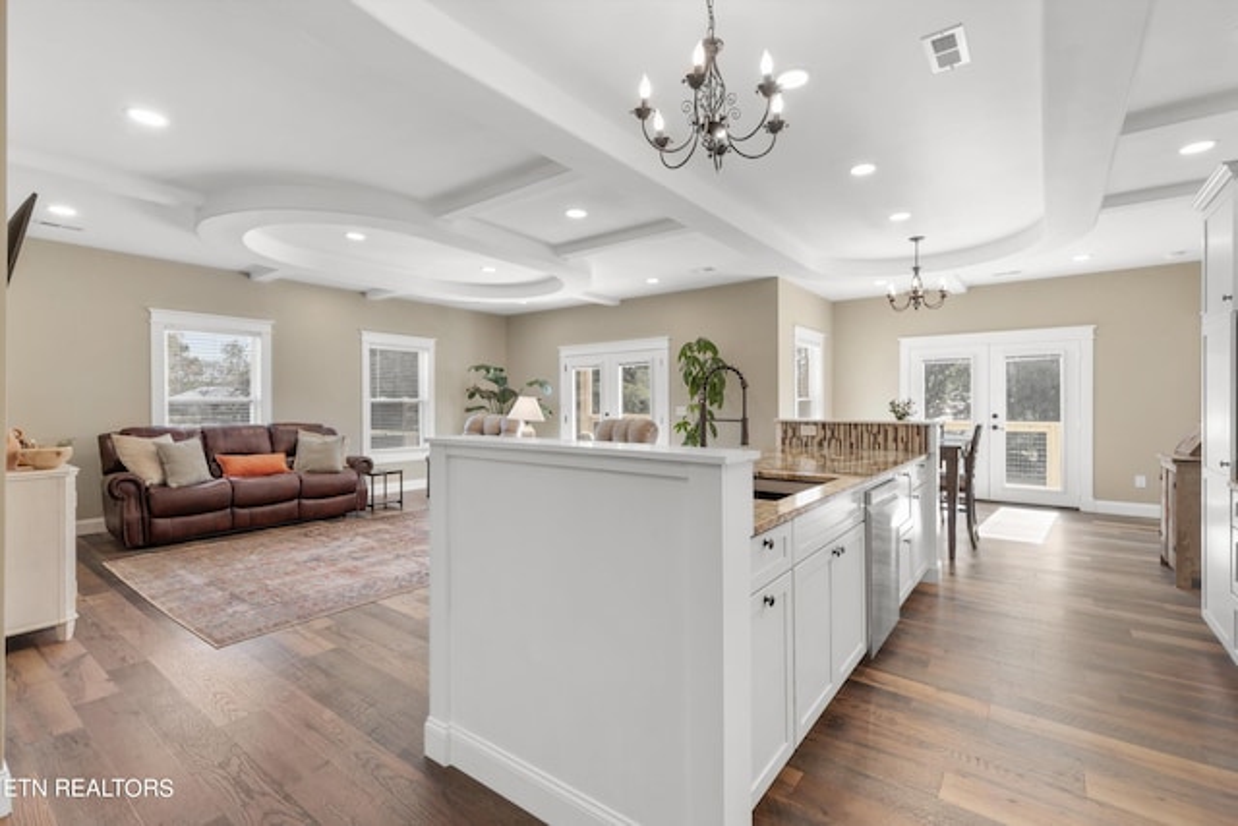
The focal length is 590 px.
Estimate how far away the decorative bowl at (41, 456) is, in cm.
291.2
